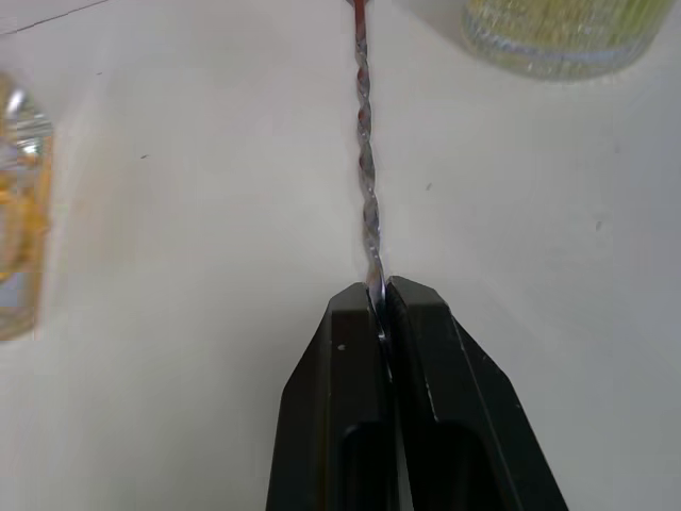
In this image, the depth of the long spoon @ (366, 159) is roughly 13 centimetres.
In this image, the depth of the spot at pixel (542, 307) is roughly 10 centimetres.
In this image, the depth of the spot at pixel (396, 475) is roughly 7 centimetres.
In this image, the depth of the spot at pixel (396, 199) is roughly 12 centimetres.
